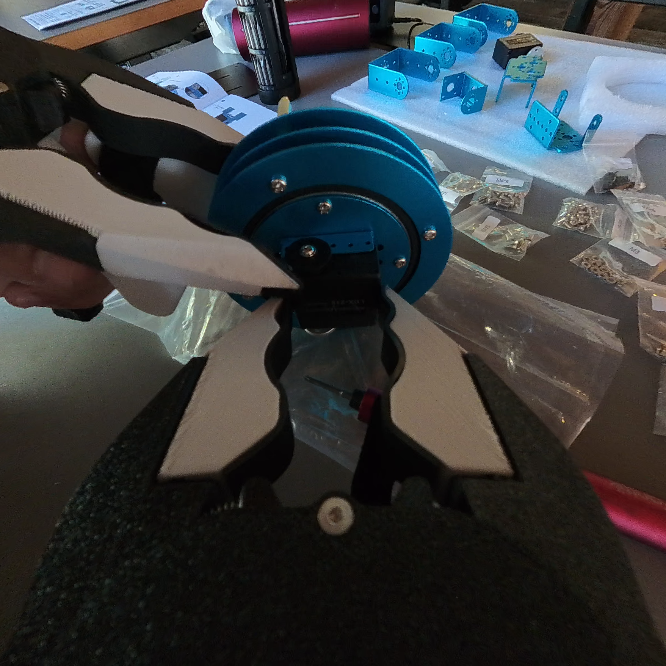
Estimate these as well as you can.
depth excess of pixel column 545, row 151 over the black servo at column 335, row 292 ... 5 in.
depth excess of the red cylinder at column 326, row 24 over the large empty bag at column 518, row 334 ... 9 in.
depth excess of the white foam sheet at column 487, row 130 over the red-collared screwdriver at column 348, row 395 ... 5 in.
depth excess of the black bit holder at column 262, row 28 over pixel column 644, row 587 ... 8 in.
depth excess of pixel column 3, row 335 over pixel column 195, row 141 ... 4 in.
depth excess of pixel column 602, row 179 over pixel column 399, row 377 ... 6 in.
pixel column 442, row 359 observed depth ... 4 in.
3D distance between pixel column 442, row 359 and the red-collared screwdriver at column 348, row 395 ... 4 in.
